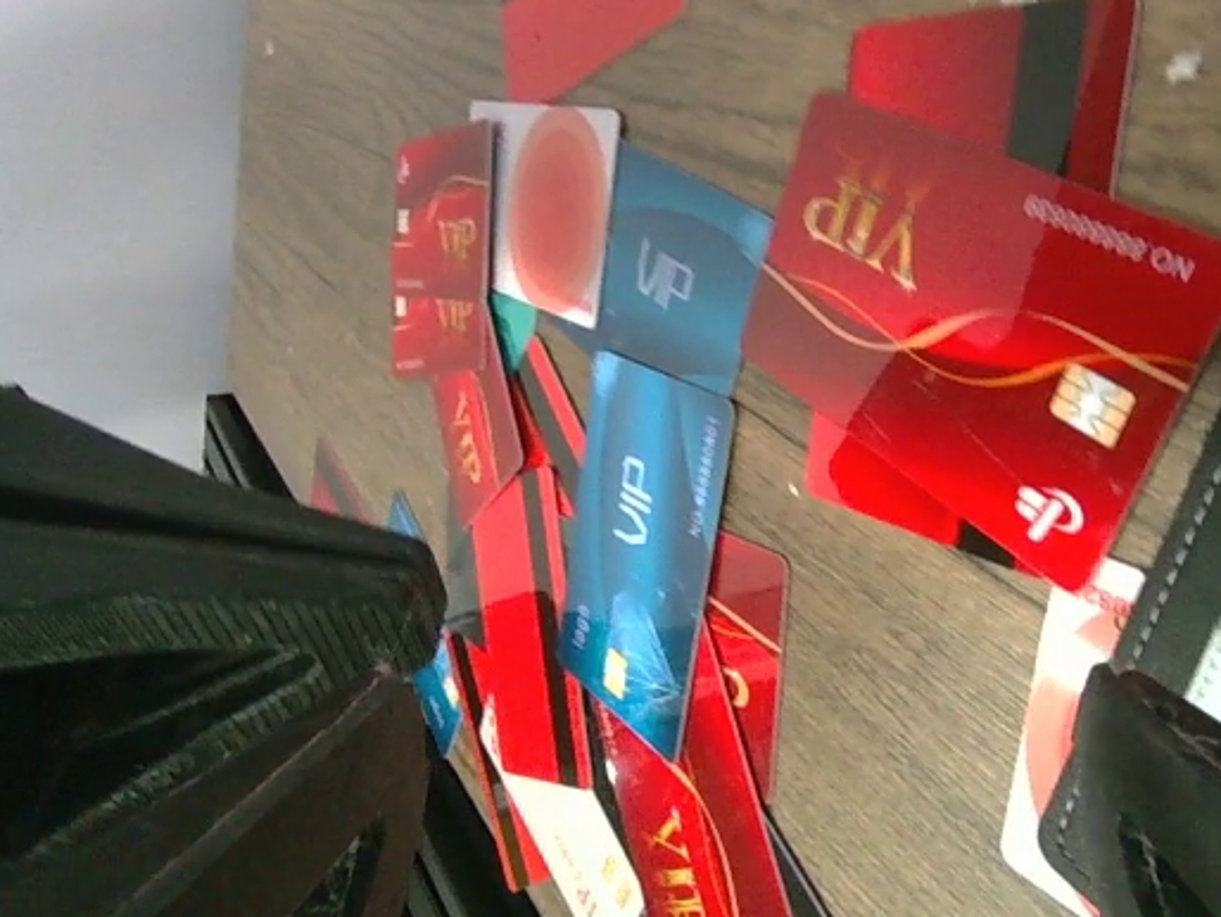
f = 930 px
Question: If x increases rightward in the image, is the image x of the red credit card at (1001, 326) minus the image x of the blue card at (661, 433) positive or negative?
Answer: Positive.

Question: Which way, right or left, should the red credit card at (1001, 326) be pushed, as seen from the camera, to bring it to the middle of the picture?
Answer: Left.

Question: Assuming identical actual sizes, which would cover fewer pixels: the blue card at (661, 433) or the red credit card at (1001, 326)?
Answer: The blue card.

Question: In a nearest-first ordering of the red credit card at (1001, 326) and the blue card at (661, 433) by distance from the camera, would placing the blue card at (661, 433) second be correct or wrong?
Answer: Correct.

